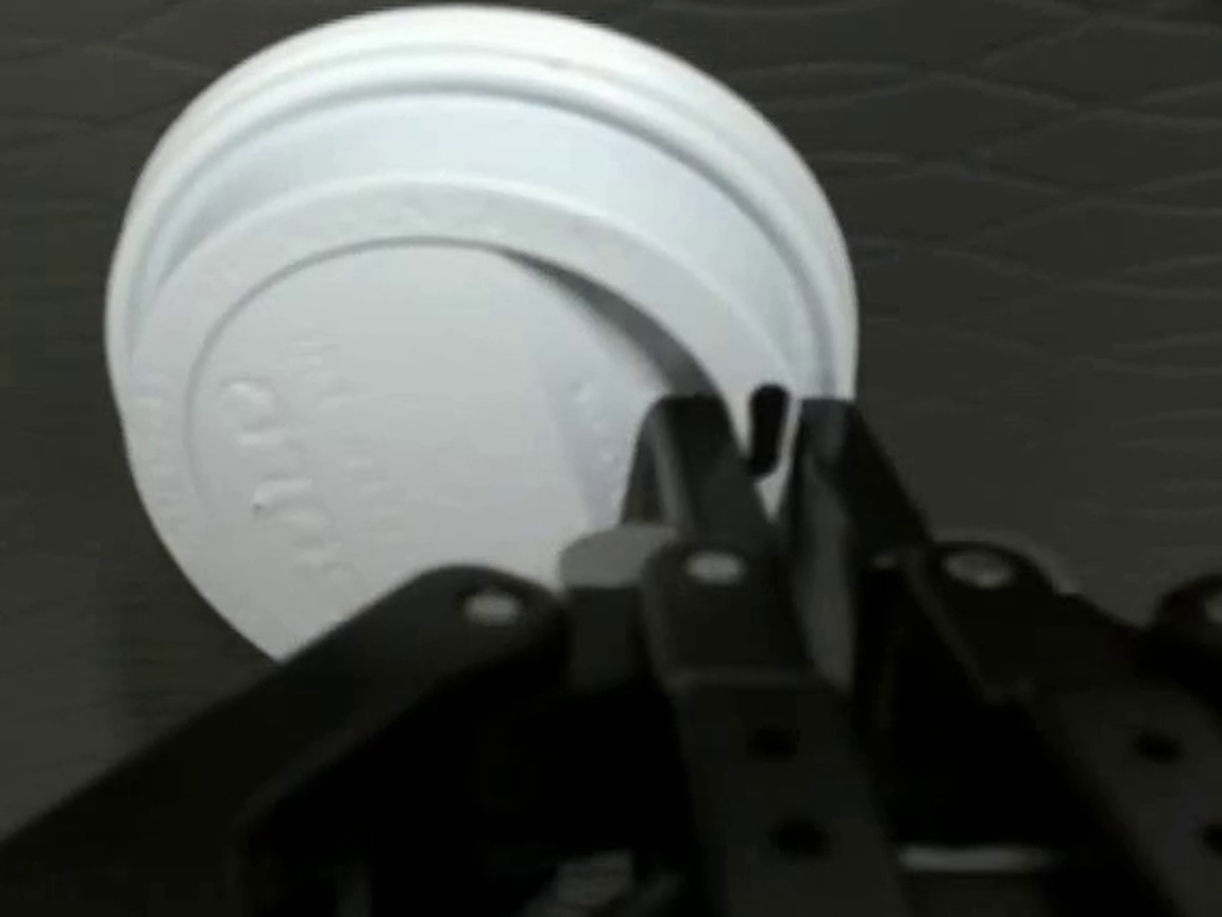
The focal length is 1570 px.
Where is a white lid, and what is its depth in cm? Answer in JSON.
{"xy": [389, 400], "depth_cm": 16.6}
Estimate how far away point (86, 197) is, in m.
0.19
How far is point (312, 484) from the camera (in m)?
0.17
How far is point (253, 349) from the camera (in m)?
0.17
